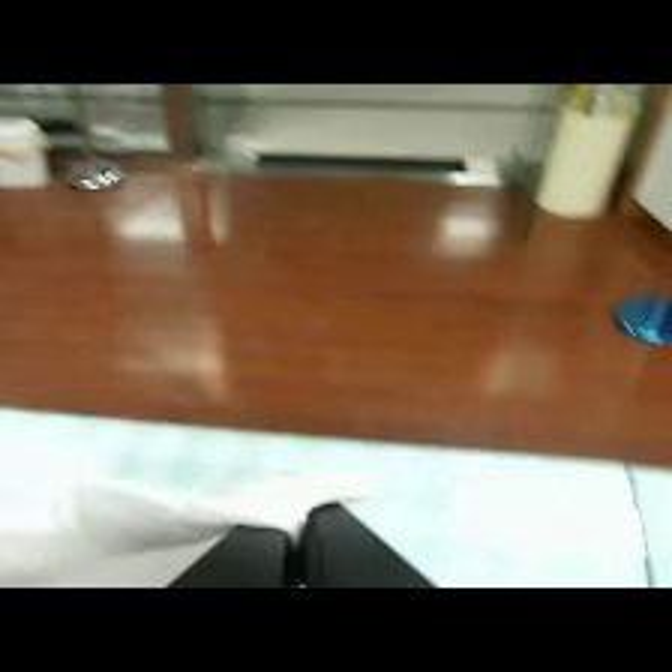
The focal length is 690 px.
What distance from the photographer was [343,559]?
144 millimetres

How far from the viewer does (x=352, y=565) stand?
14.0 cm

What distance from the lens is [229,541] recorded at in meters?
0.15
